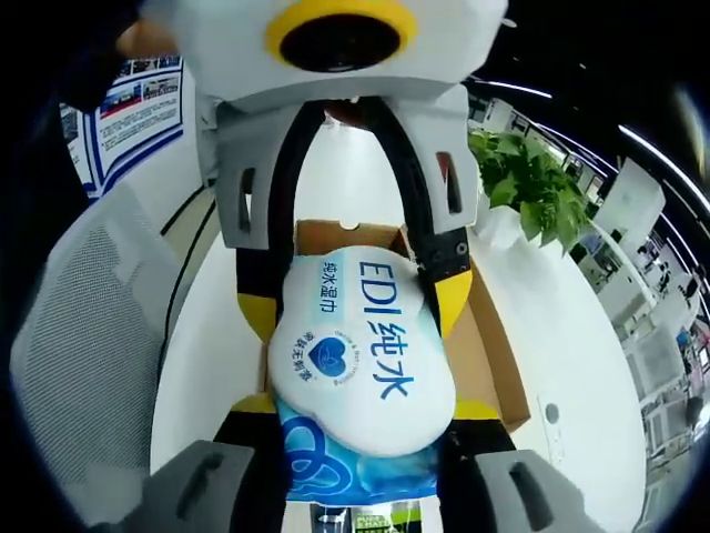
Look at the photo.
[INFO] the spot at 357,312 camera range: 10.0 cm
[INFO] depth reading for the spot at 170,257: 26.7 cm
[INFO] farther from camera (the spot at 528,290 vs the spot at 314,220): The spot at 528,290
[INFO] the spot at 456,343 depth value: 31.7 cm
